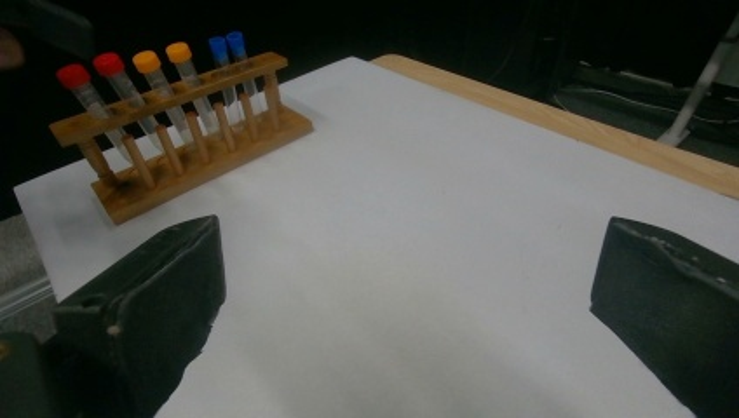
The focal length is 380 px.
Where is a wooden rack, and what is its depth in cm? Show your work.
Location: (135, 188)
Edges: (94, 170), (279, 98)
Span in pixels = sqrt((279 - 94)^2 + (170 - 98)^2) = 199 px
Real span: about 20.6 cm
Distance = focal length * real span / span in pixels = 380 * 20.6 / 199 = 39.3 cm
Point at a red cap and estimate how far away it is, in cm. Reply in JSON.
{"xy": [72, 75], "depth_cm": 31.6}
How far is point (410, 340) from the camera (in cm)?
26.5
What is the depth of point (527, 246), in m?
0.324
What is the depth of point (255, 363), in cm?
25.7
